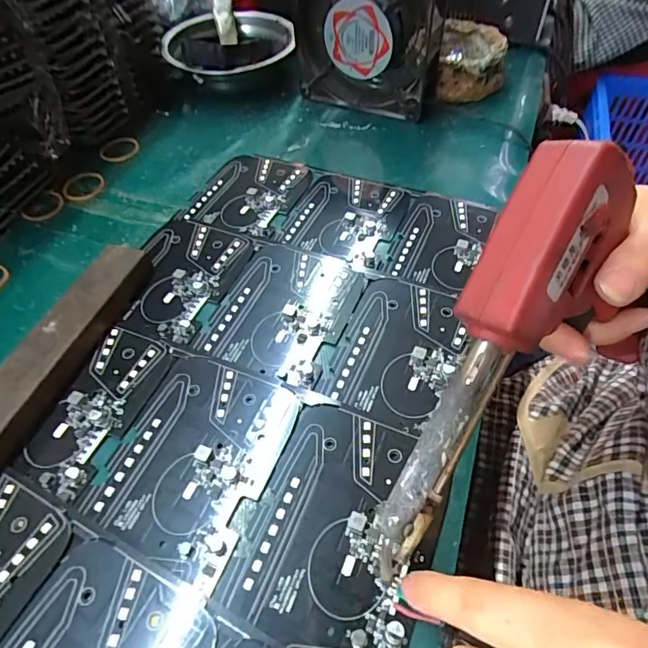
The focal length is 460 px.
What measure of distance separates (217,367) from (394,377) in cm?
9.8

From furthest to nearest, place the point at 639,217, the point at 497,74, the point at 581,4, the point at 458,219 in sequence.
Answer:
the point at 581,4 > the point at 497,74 > the point at 458,219 > the point at 639,217

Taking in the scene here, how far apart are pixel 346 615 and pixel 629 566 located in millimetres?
141

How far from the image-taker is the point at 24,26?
31.6 centimetres

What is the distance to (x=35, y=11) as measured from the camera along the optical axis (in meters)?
0.320

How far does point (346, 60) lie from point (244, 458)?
34.5 centimetres

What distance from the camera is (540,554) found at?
0.909 feet

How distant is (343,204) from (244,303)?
114mm

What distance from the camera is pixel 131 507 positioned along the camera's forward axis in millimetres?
214

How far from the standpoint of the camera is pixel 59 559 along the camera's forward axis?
0.201 meters

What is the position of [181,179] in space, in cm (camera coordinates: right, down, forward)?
(-11.3, -11.5, 36.9)

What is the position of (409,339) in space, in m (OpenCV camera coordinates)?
(0.048, 0.009, 0.262)

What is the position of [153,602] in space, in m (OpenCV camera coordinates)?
(-0.069, 0.114, 0.190)

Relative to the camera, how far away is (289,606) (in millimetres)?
188

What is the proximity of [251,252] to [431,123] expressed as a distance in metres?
0.219

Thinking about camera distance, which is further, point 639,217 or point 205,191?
point 205,191

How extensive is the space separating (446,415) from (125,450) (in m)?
0.159

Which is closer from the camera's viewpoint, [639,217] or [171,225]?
[639,217]

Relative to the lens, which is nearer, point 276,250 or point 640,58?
point 276,250

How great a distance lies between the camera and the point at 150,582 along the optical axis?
194 mm

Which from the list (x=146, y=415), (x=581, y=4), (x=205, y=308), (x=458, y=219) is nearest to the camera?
(x=146, y=415)

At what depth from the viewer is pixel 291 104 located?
0.437 metres

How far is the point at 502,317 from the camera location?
16.5cm
